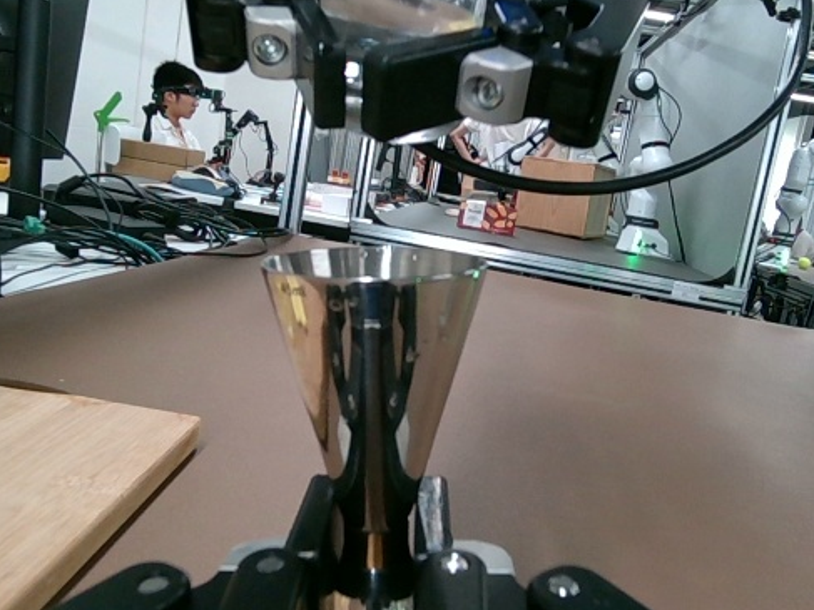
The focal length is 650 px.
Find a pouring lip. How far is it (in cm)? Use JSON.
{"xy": [348, 263], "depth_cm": 14.1}
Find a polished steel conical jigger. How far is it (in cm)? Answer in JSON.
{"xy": [373, 320], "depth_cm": 11.2}
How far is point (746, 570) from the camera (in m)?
0.35
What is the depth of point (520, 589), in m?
0.12
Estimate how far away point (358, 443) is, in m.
0.12
